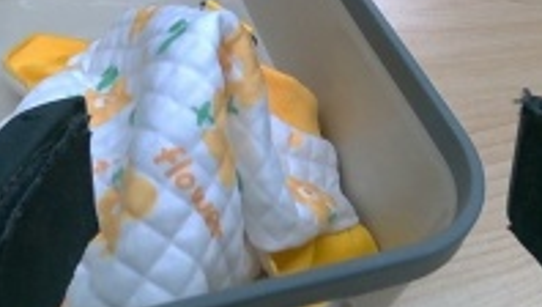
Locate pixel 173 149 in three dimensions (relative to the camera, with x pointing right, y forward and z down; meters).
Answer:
(-0.028, 0.170, -0.001)

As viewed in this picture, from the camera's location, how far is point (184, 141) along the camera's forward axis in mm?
172

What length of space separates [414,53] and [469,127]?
0.06 m

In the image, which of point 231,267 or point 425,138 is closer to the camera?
point 231,267

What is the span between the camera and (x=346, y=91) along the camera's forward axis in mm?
259

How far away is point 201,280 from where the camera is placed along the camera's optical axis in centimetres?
16.9

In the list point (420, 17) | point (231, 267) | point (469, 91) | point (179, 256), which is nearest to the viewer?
point (179, 256)

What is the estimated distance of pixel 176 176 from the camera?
16.8 cm

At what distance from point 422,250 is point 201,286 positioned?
62 millimetres

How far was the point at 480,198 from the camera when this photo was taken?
18.3cm

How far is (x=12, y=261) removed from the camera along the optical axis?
0.07 meters

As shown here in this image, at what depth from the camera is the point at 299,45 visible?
0.30 m

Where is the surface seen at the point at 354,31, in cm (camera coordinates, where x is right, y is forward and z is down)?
(3.5, 24.6, -5.1)

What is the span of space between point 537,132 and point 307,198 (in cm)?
13.6

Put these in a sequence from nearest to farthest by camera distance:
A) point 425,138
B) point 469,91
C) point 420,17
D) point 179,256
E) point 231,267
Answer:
1. point 179,256
2. point 231,267
3. point 425,138
4. point 469,91
5. point 420,17

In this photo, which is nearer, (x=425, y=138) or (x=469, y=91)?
(x=425, y=138)

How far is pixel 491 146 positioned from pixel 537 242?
0.788ft

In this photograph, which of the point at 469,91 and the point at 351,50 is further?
the point at 469,91

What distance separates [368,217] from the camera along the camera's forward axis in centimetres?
25.4

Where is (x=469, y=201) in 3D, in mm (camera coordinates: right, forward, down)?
(59, 182, 14)

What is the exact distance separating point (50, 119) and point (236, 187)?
0.11m

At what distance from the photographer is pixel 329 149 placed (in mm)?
264
